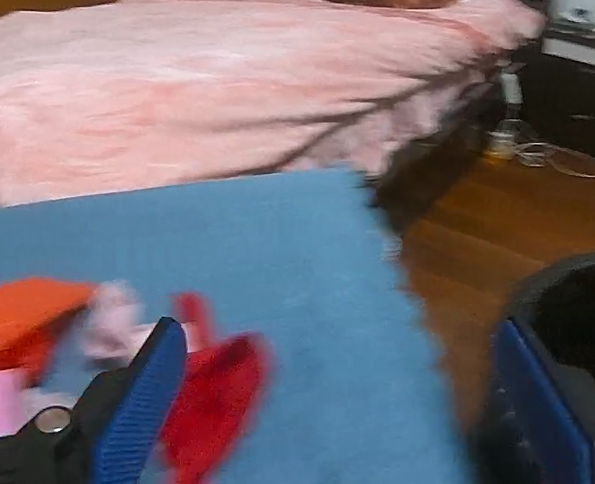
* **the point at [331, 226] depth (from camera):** 16.8 inches.
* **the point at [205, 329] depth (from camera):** 12.7 inches.
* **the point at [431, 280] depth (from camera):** 43.7 inches.
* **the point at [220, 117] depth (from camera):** 28.2 inches.
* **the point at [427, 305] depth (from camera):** 41.1 inches.
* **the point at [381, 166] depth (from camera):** 40.2 inches.
